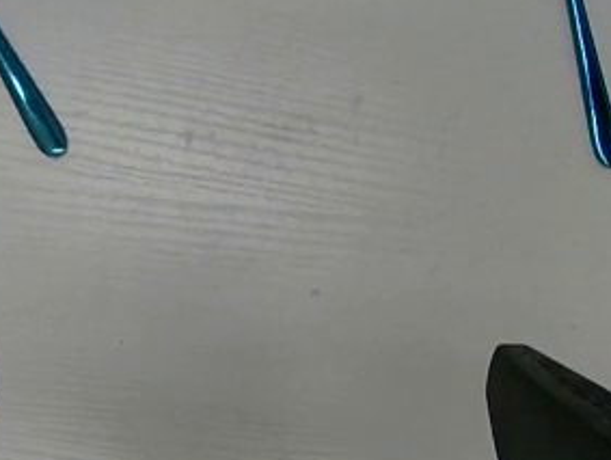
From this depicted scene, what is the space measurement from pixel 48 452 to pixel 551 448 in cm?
23.7

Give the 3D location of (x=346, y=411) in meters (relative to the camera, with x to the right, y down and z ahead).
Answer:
(0.016, 0.070, 0.323)

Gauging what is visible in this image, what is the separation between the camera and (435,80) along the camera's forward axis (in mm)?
328

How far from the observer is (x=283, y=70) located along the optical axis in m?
0.321

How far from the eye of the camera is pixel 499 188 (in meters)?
0.331

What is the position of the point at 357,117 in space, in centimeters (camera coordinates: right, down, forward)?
(1.9, -4.2, 32.5)

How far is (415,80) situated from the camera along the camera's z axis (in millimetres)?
328

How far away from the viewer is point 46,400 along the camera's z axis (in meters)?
0.309

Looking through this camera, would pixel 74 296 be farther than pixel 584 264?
No

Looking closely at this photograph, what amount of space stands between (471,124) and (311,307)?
94mm

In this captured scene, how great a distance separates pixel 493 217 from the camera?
1.084 feet

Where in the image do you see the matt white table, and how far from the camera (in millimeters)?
(279, 359), 320 millimeters

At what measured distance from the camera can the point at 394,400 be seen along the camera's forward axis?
1.066ft

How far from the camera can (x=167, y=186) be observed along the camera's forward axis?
1.036 ft

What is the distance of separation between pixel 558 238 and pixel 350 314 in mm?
87
